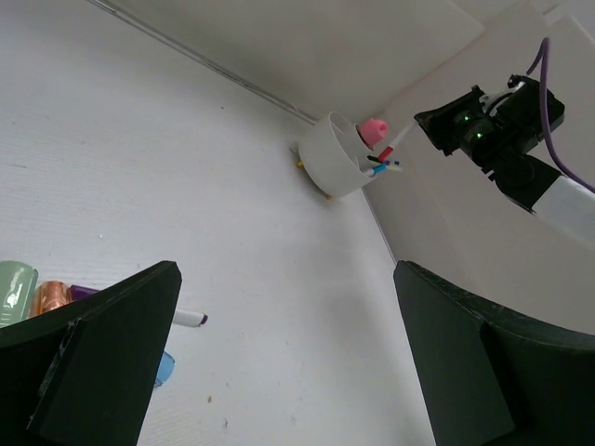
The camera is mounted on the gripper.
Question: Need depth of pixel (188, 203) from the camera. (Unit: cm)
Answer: 41 centimeters.

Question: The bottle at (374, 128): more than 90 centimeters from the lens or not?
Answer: no

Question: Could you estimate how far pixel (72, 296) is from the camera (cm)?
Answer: 27 centimeters or so.

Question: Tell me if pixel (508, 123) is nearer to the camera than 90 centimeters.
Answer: yes

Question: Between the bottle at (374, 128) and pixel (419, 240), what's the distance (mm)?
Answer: Roughly 338 millimeters.

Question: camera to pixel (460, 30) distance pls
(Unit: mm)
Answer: I'd estimate 752 millimeters.

